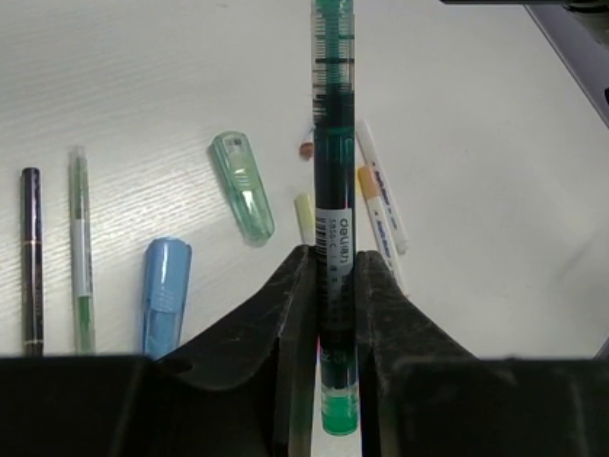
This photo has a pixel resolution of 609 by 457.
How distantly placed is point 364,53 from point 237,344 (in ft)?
1.659

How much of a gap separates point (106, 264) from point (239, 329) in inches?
11.47

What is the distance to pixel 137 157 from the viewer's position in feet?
1.303

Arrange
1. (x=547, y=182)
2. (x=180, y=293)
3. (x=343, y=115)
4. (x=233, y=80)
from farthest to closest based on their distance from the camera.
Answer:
1. (x=547, y=182)
2. (x=233, y=80)
3. (x=180, y=293)
4. (x=343, y=115)

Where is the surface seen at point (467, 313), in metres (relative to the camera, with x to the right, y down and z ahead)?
(0.141, 0.073, 0.484)

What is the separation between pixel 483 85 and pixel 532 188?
131mm

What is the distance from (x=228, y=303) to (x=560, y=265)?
360 mm

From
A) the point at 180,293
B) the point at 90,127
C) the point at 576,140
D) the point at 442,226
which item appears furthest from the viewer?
the point at 576,140

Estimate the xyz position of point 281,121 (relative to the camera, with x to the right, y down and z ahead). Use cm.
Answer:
(-1.9, -8.8, 46.8)

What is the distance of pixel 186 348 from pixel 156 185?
0.325 metres

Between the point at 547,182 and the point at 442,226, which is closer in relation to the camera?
the point at 442,226

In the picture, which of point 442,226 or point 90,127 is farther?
point 442,226

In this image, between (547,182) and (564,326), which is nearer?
(564,326)

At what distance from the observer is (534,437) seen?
31mm

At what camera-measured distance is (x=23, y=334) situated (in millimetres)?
327

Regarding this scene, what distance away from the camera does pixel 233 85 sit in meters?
0.459

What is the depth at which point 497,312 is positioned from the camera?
1.646 feet

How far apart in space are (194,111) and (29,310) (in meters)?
0.181

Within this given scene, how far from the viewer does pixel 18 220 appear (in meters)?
0.348

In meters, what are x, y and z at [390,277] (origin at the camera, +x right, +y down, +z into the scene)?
(0.018, 0.010, 0.120)

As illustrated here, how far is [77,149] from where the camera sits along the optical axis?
380 mm

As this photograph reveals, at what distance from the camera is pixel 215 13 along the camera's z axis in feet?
1.574

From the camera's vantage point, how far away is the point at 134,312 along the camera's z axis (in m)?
0.359
